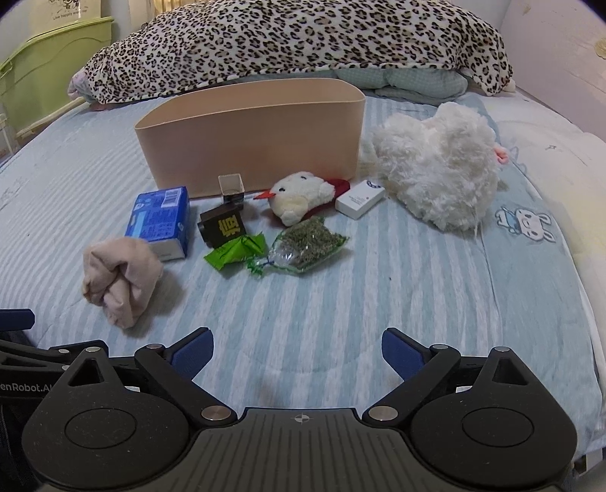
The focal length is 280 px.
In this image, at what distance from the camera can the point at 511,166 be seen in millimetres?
413

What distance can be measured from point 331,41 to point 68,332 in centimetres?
79.6

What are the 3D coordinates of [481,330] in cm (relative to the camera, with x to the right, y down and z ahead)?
(16.4, 5.9, 21.7)

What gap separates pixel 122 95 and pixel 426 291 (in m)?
1.067

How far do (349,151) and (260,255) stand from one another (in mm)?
168

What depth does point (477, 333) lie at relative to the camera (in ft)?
0.708

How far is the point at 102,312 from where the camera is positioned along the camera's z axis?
0.232 m

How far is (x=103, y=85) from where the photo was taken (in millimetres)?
666

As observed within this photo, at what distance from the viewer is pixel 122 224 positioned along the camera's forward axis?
1.031 feet

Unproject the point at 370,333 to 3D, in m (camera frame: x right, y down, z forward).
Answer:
(0.056, 0.056, 0.225)

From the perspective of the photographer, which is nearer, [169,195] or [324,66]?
[169,195]

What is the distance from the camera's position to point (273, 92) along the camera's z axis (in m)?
0.410

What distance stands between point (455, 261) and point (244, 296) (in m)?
0.218

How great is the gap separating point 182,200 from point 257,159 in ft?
0.321

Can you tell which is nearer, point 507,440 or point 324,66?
point 507,440

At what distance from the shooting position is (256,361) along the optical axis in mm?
212

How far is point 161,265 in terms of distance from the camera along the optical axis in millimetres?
221

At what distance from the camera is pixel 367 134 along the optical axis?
1.542 feet

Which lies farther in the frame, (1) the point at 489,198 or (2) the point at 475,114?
(1) the point at 489,198

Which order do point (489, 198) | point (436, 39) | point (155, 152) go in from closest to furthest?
point (489, 198), point (155, 152), point (436, 39)

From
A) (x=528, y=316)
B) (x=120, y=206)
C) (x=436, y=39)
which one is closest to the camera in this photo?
(x=528, y=316)

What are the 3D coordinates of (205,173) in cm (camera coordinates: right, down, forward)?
(-11.6, -11.1, 31.5)

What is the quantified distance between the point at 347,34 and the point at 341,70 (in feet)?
0.384
